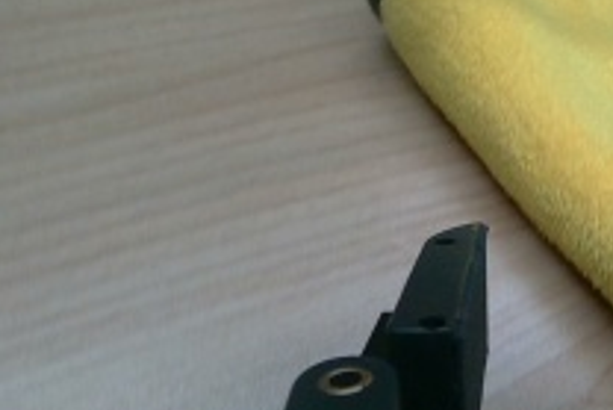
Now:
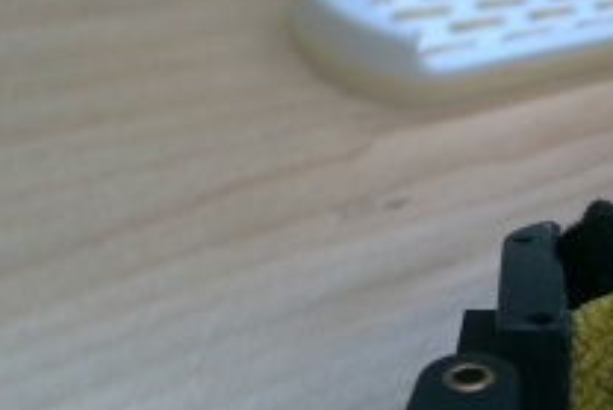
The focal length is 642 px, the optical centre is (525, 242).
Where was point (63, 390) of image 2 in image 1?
[150, 189]
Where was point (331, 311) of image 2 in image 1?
[369, 147]
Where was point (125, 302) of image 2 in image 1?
[198, 131]
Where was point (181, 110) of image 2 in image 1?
out of view
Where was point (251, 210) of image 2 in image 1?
[303, 71]
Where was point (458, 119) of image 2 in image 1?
hidden
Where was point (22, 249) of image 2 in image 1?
[116, 89]
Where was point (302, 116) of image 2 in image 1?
[346, 3]
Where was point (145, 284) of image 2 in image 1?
[215, 120]
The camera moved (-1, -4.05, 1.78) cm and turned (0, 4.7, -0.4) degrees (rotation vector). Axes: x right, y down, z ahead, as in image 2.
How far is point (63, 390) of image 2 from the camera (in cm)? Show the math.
In image 1: (150, 189)
Lens distortion: small
With the camera's turn undone = (150, 189) rotated by (0, -4.7, 0.4) degrees = (76, 183)
Parallax in y = 183 - 390 = -207 px
Pixels from centre = 183 - 242 = -59 px
Depth = (focal length · move down - pixels from centre · move ahead) / parallax = (642 · (-4.05) - (-59) · 1.78) / (-207) = (-2600.1 - (-105.02)) / (-207) = -2495.08 / (-207) = 12.1 cm
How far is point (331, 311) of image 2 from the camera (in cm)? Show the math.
In image 1: (369, 147)
Lens distortion: small
With the camera's turn undone = (369, 147) rotated by (0, -4.7, 0.4) degrees = (313, 143)
Parallax in y = 143 - 311 = -168 px
Pixels from centre = 143 - 242 = -99 px
Depth = (focal length · move down - pixels from centre · move ahead) / parallax = (642 · (-4.05) - (-99) · 1.78) / (-168) = (-2600.1 - (-176.22)) / (-168) = -2423.88 / (-168) = 14.4 cm
